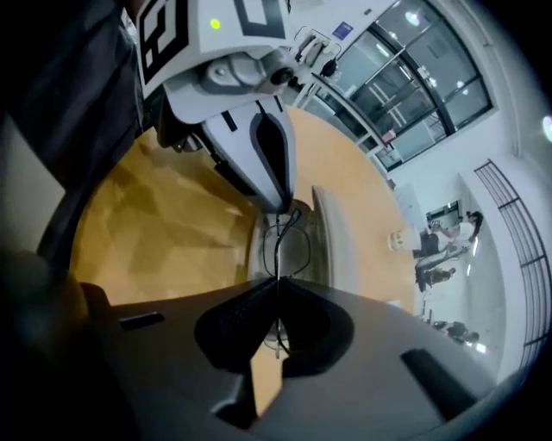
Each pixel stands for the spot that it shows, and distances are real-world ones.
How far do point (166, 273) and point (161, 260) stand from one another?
0.047ft

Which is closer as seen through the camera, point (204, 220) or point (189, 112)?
point (189, 112)

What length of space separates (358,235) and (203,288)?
0.290 metres

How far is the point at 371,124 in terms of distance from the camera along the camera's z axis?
1.157 m

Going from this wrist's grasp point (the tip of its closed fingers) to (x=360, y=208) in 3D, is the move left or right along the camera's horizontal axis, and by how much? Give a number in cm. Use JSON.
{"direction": "right", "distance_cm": 21.6}

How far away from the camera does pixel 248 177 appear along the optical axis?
8.9 cm

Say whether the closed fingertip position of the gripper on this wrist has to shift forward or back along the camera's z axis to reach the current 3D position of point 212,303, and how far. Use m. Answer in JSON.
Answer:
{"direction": "back", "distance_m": 0.049}

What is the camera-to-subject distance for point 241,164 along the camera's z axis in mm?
83

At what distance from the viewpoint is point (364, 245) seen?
25.3 centimetres

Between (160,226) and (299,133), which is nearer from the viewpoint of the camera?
(160,226)

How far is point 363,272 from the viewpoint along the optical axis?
0.225 m

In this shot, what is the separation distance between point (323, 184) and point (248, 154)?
0.202 m

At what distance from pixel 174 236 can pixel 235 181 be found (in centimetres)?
9.5

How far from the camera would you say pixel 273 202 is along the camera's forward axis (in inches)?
4.44

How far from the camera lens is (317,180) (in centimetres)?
24.9

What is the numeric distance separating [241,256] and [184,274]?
0.216 ft

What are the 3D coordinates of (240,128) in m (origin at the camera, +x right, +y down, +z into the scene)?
(-0.025, -0.057, 0.075)

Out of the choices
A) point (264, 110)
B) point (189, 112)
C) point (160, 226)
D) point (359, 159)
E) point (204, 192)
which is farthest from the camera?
point (359, 159)

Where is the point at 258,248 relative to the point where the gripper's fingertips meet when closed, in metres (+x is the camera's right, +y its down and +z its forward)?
(-0.016, -0.014, 0.041)

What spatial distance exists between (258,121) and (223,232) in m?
0.119

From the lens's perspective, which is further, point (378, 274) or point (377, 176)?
point (377, 176)

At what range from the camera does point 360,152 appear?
0.448 meters

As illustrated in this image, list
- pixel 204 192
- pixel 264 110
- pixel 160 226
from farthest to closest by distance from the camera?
pixel 204 192 → pixel 160 226 → pixel 264 110

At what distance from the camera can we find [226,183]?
0.164m

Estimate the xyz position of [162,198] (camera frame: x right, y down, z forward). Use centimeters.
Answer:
(-13.5, -1.9, 12.3)

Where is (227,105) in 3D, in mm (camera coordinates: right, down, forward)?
(-31, -67, 63)

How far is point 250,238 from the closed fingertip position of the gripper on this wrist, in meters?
0.061
